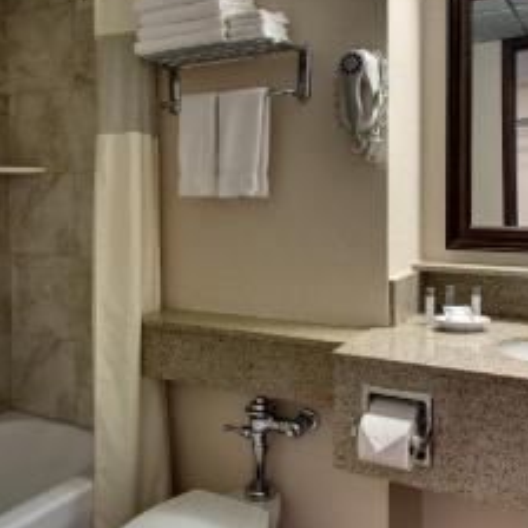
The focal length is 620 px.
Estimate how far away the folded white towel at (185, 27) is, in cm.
171.3
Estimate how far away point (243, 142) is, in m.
1.78
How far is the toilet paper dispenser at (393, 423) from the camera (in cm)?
134.0
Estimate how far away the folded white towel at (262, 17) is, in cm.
163.7
